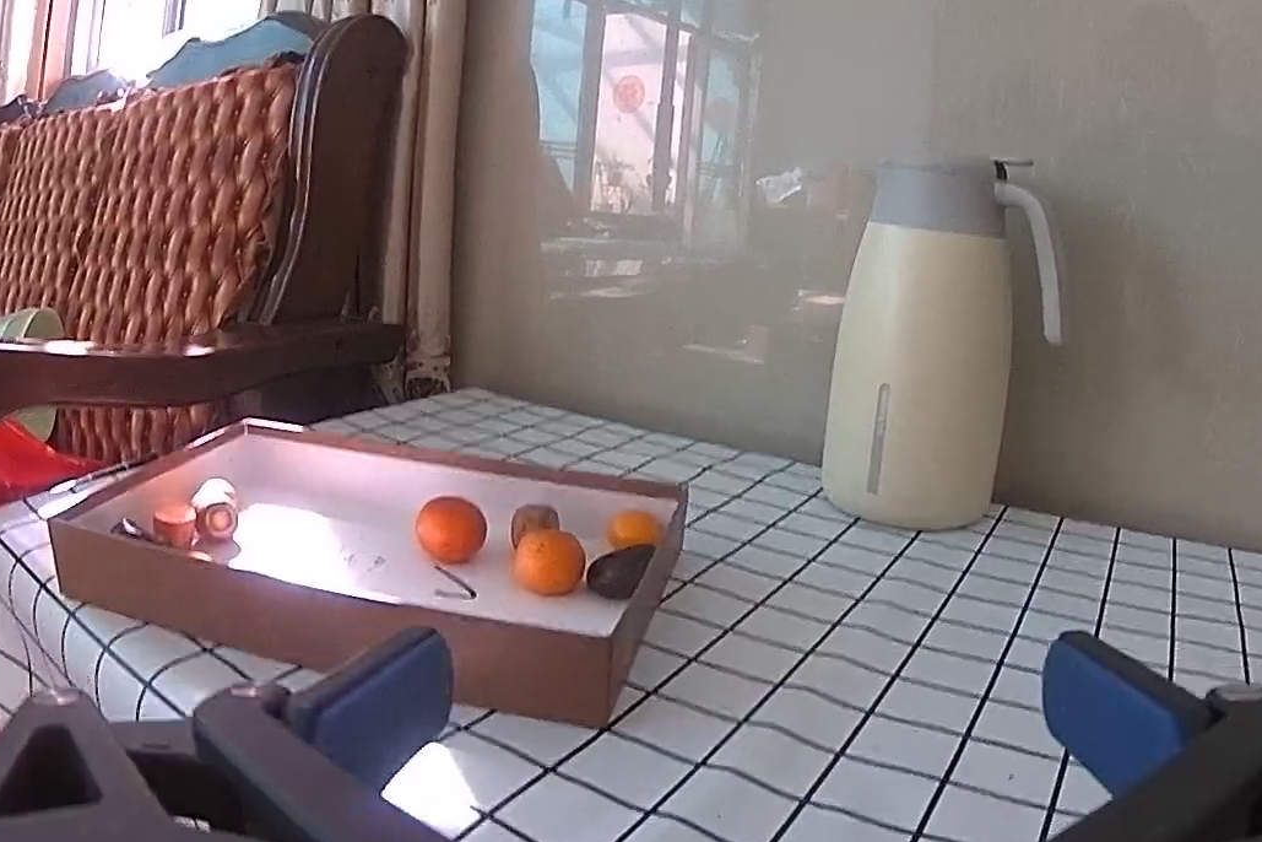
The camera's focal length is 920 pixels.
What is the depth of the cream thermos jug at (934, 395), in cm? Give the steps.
Physical span ≈ 27.2 cm
Opposite edges: (903, 525), (991, 160)
Span in the image = √((991 − 903)² + (525 − 160)²) = 375 px
Depth = focal length × physical span ÷ span in the image = 920 × 27.2 ÷ 375 = 66.7 cm
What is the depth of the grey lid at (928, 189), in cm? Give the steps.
Physical span ≈ 8.7 cm
Opposite edges: (877, 184), (995, 197)
Span in the image = √((995 − 877)² + (197 − 184)²) = 119 px
Depth = focal length × physical span ÷ span in the image = 920 × 8.7 ÷ 119 = 67.3 cm
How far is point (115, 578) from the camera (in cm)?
39.2
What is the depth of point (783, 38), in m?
0.791
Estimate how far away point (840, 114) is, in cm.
78.0
